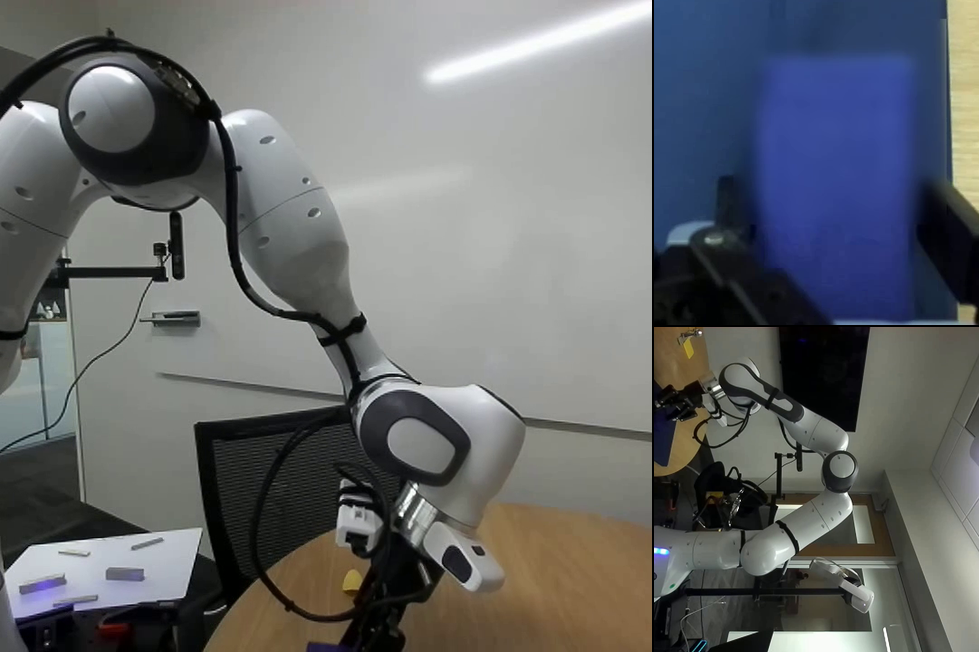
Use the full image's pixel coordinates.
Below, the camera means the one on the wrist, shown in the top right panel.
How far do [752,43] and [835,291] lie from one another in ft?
0.352

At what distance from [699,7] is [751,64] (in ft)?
0.109

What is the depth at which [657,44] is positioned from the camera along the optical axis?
0.687 feet

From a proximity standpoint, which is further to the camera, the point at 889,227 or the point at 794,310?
the point at 889,227

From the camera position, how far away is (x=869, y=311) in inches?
6.30

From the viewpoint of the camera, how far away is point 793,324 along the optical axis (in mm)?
89

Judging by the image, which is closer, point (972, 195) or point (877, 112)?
point (877, 112)

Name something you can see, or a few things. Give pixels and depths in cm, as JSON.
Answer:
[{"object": "blue box", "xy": [838, 189], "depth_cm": 15.9}]

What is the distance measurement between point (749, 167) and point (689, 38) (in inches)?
2.34

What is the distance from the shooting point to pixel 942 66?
22.0 centimetres

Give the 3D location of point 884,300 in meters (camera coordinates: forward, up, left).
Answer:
(0.161, -0.040, -0.019)

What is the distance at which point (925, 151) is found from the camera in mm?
212

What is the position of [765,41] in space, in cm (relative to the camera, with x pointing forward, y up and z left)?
(21.4, 5.0, 2.1)

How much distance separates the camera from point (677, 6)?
0.213 m

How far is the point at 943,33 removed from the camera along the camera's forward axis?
22.3cm

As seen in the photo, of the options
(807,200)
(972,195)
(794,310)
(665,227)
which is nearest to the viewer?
(794,310)

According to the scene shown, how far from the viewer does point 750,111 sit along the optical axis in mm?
208

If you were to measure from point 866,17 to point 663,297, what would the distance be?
15.1 cm
